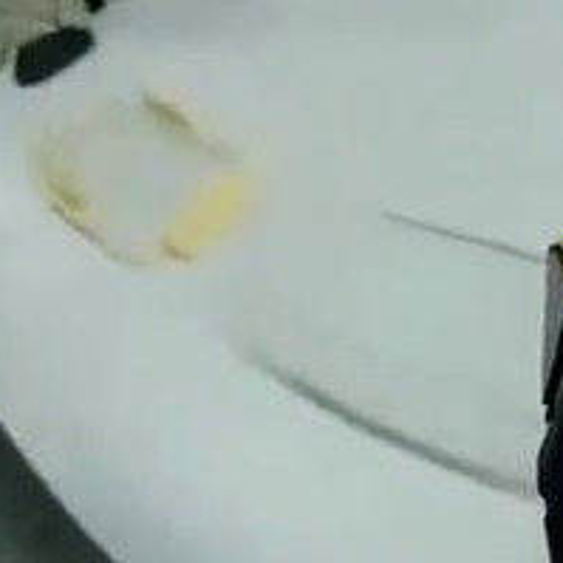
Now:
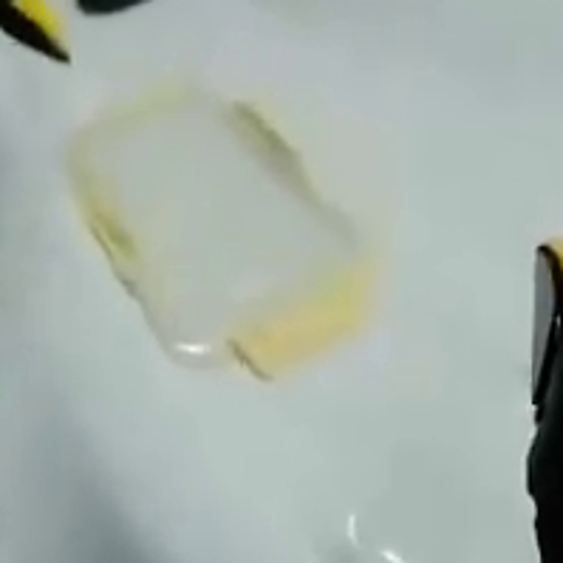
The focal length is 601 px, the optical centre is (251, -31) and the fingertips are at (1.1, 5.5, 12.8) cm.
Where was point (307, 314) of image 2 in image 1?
[212, 214]
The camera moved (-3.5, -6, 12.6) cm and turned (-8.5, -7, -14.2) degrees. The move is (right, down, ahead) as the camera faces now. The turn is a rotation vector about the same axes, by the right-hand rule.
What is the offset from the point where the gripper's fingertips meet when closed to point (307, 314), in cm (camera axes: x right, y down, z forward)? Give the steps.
In image 1: (212, 214)
Lens distortion: too large to triangulate
Estimated depth ≈ 23.3 cm
Right of the camera ≈ 2.5 cm
Down from the camera ≈ 15.2 cm
Offset = (right, down, depth) − fingertips = (2.5, 15.2, 23.3) − (1.1, 5.5, 12.8) = (1.4, 9.7, 10.5) cm
Between the fingers? no
